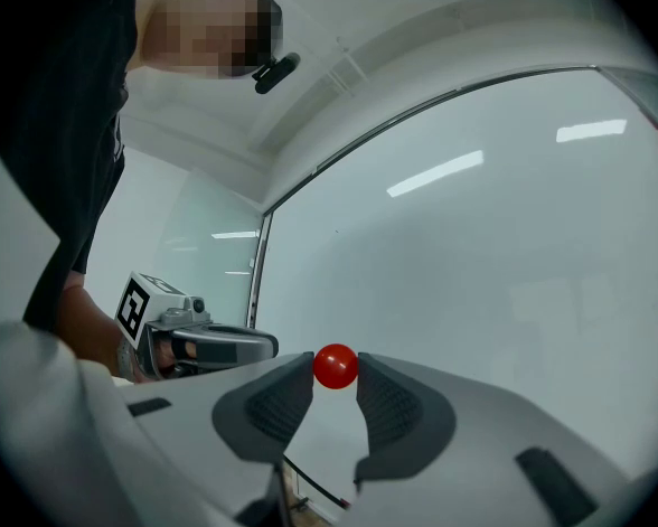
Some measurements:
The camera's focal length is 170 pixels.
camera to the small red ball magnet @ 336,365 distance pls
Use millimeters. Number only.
101

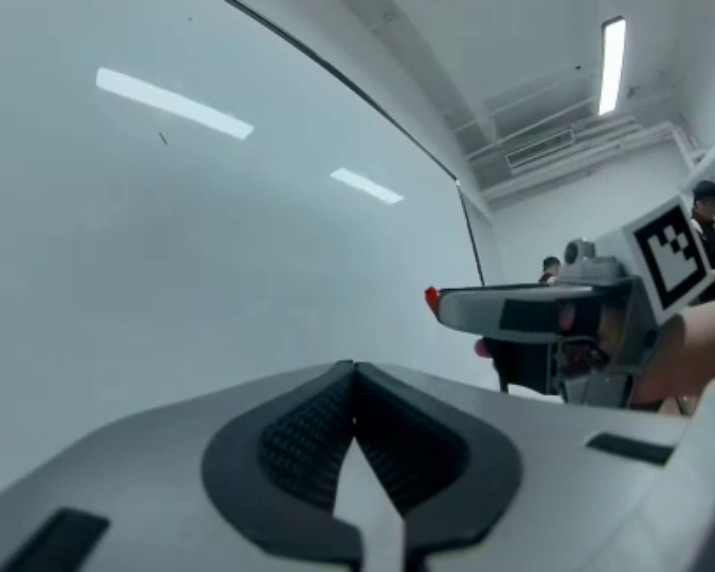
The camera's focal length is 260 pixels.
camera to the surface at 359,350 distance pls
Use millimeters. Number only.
291

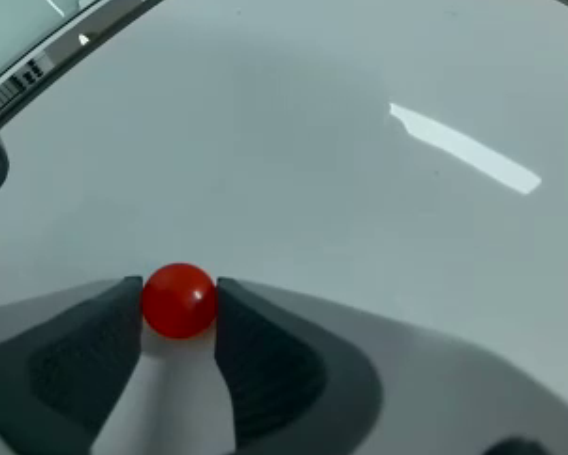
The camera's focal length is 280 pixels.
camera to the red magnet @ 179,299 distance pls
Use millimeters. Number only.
108

